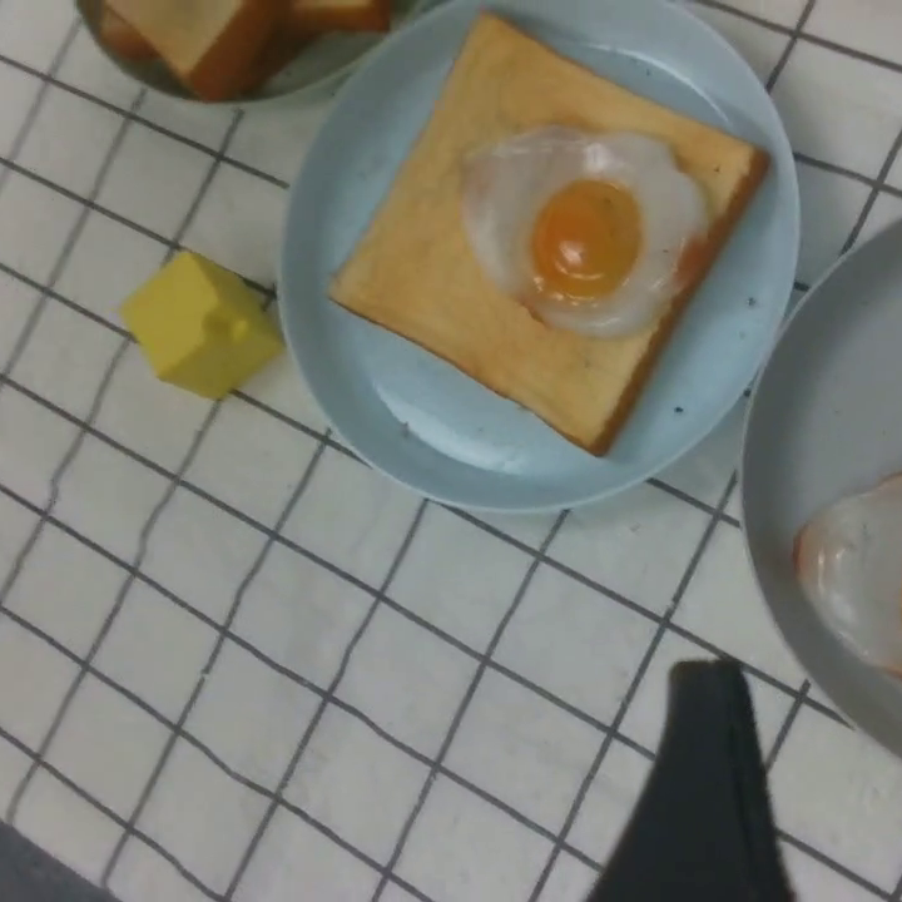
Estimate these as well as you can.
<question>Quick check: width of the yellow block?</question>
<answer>About 5.1 cm.</answer>
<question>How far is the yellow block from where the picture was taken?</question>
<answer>40.7 cm from the camera.</answer>
